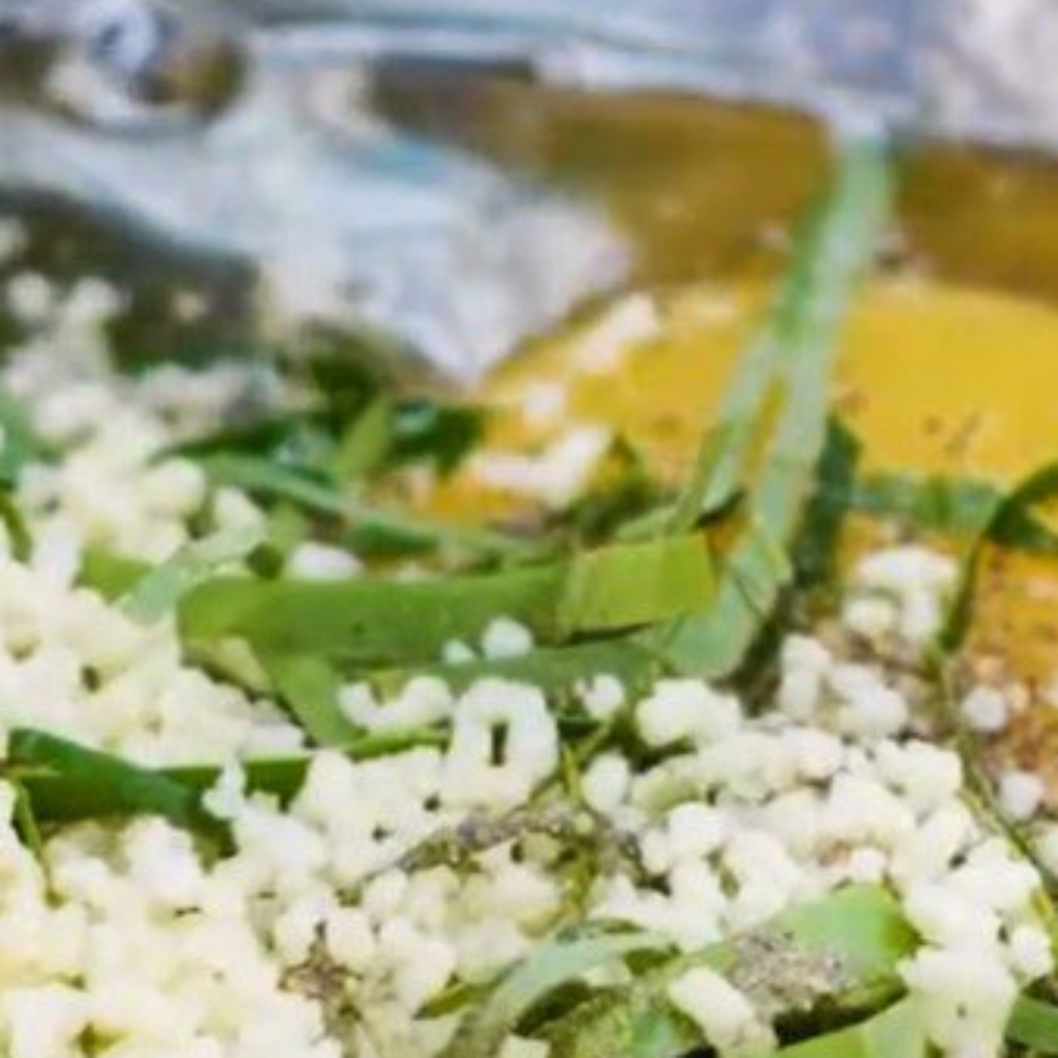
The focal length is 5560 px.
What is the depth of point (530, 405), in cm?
26.5
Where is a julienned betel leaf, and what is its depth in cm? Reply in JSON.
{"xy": [777, 417], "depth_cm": 25.6}
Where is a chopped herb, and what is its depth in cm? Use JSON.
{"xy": [455, 605], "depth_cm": 24.4}
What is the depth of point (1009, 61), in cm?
29.1
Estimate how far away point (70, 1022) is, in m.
0.22
